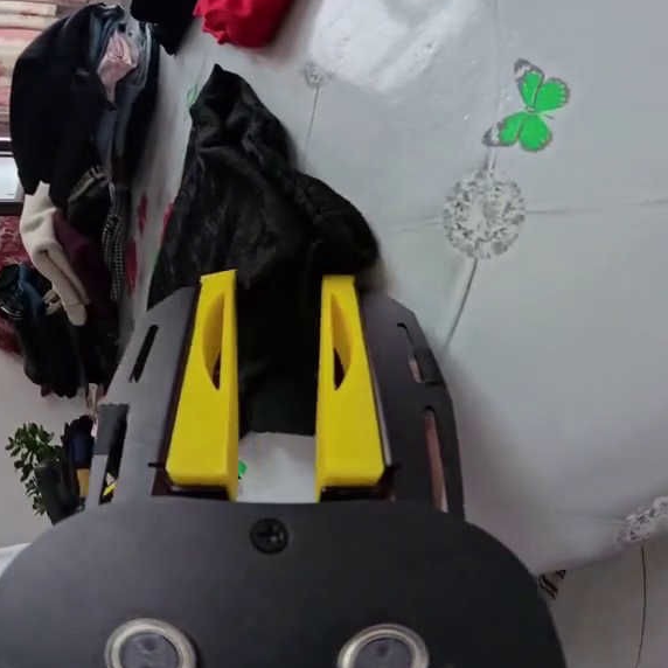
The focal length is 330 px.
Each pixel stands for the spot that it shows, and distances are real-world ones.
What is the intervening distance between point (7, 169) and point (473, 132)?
226.5 cm

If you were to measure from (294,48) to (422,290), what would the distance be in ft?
0.618

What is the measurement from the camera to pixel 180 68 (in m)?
0.342

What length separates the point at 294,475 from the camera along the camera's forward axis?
21.3cm

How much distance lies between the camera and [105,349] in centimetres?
82.0

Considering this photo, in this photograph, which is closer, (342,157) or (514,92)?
(514,92)

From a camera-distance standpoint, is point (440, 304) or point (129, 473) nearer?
point (129, 473)

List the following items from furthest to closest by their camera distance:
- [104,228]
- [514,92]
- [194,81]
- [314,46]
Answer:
[104,228] → [194,81] → [314,46] → [514,92]

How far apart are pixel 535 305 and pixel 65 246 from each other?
2.651ft

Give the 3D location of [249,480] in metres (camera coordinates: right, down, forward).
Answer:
(-0.065, 0.125, 0.259)

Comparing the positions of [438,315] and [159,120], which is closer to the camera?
[438,315]

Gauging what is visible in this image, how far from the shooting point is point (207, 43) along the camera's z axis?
0.272 metres

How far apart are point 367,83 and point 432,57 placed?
0.040 metres

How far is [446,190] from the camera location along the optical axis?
0.126 m

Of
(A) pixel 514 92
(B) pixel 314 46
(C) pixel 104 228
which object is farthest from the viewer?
(C) pixel 104 228

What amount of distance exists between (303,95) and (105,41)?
0.572 m

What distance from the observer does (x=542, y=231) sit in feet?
0.335

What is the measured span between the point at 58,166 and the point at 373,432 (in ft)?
2.149

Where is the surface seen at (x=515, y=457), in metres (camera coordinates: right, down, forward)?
(0.071, 0.048, 0.116)

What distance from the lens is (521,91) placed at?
0.094 m

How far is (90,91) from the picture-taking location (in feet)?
1.003

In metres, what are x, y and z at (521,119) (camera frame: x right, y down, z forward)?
(0.075, -0.074, 0.098)

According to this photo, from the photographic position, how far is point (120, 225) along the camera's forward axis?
61.1 cm
